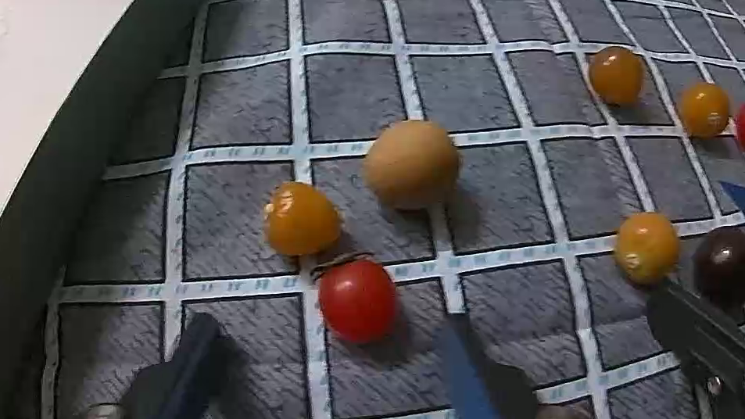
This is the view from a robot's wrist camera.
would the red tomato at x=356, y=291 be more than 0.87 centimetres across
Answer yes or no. yes
